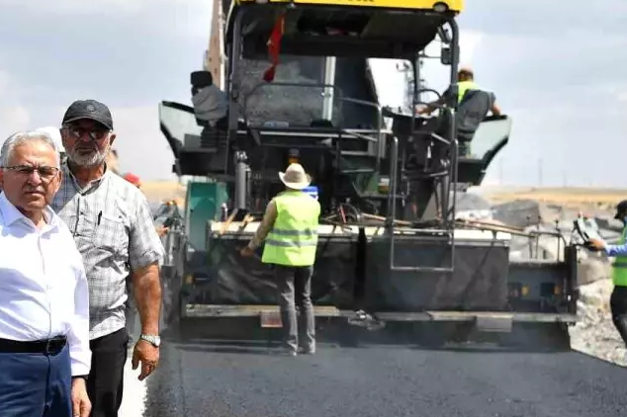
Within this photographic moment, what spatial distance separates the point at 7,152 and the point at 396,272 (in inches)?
257

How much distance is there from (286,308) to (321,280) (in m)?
0.70

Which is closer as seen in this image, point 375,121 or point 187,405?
point 187,405

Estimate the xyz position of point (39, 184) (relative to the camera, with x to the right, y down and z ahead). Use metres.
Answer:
(-0.85, -0.08, 3.23)

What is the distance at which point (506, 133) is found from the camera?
34.6 feet

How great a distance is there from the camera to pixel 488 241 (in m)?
9.73

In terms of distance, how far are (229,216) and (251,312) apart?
109 cm

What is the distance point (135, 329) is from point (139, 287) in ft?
13.7

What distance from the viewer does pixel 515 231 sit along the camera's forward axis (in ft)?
32.2

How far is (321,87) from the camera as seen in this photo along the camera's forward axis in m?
10.5

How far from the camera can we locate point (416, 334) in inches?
394

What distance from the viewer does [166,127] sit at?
10.2m

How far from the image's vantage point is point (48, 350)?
127 inches

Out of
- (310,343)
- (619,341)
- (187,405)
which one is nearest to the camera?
(187,405)

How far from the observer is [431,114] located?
10294 mm

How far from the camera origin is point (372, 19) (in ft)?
32.0

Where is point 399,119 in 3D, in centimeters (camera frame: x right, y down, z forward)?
(81, -85, 1029)

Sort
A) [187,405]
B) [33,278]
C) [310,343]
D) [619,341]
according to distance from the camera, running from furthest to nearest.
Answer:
[619,341] → [310,343] → [187,405] → [33,278]

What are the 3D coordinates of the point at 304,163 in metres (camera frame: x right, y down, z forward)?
(-0.09, -0.44, 10.40)

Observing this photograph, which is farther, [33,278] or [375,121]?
[375,121]

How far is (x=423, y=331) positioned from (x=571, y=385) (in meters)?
2.06

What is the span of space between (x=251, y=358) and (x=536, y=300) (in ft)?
9.23

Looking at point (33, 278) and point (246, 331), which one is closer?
point (33, 278)
